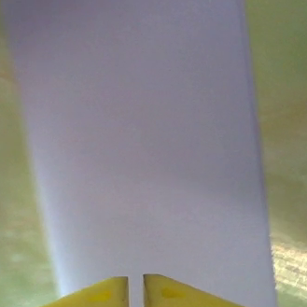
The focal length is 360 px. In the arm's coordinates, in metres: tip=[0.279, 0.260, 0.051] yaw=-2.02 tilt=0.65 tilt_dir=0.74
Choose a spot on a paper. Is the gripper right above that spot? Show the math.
Paper: pixel (135, 112)
Where the gripper would land: (203, 233)
Error right in the picture ≈ -0.027 m
Error up in the picture ≈ 0.042 m
Picture right, in the arm's axes = (cos(yaw), sin(yaw)) = (cos(-2.02), sin(-2.02)) = (-0.434, -0.901)
Picture up, in the arm's axes = (-sin(yaw), cos(yaw)) = (0.901, -0.434)
Move = error right * picture right + error up * picture up = -0.027 * (-0.434, -0.901) + 0.042 * (0.901, -0.434) = (0.050, 0.006) m
Goal = tip + move = (0.279, 0.260) + (0.050, 0.006) = (0.329, 0.266) m
Length of the move = sqrt(0.050^2 + 0.006^2) = 0.050 m
Lined up (within 0.02 m)? 0.050 >= 0.02, so no
